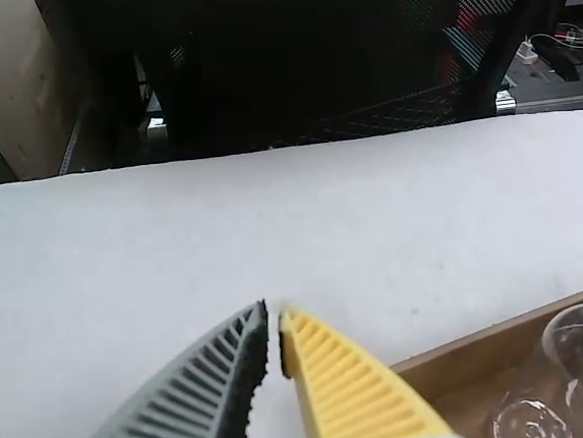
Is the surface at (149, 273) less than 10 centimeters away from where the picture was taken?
No
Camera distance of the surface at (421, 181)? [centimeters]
39.2 centimeters
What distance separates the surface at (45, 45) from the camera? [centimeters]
161.4 centimeters
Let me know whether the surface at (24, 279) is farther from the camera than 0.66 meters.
No
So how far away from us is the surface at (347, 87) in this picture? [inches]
24.9 inches
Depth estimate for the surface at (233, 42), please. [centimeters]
55.9 centimeters
